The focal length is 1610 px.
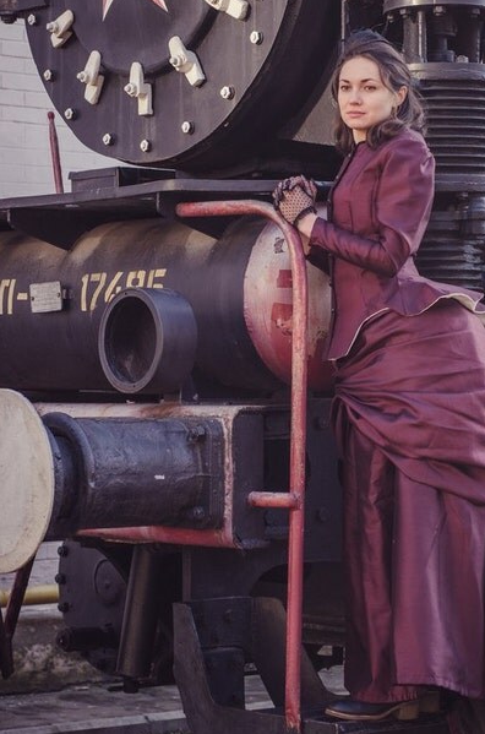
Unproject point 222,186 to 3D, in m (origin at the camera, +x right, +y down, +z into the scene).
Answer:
(-0.05, -0.44, 3.90)

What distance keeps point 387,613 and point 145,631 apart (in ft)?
3.18

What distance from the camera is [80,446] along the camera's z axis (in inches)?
140

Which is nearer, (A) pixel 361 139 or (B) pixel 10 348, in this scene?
(A) pixel 361 139

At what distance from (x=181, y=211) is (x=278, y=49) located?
2.00ft

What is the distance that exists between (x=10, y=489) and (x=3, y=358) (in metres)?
1.34

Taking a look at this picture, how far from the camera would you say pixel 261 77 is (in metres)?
4.33

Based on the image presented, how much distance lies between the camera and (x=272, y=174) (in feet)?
15.2

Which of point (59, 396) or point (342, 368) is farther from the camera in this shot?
point (59, 396)

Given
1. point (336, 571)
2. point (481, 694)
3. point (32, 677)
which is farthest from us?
point (32, 677)

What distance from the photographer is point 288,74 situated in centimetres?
436

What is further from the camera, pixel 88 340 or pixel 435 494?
pixel 88 340

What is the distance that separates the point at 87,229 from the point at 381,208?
1.19m

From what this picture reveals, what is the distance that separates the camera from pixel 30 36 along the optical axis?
17.2 feet

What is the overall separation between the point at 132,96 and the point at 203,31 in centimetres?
36

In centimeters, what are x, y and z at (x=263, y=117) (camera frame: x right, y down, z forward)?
(6, -70, 447)

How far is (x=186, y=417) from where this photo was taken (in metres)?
3.86

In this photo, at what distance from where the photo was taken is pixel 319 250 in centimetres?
394

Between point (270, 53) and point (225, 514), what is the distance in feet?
4.22

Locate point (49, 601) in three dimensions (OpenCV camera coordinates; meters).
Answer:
(-0.82, 0.99, 6.89)

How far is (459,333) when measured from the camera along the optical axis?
3.76m

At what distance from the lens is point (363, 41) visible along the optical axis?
3858 mm

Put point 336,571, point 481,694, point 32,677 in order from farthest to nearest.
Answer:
point 32,677 → point 336,571 → point 481,694
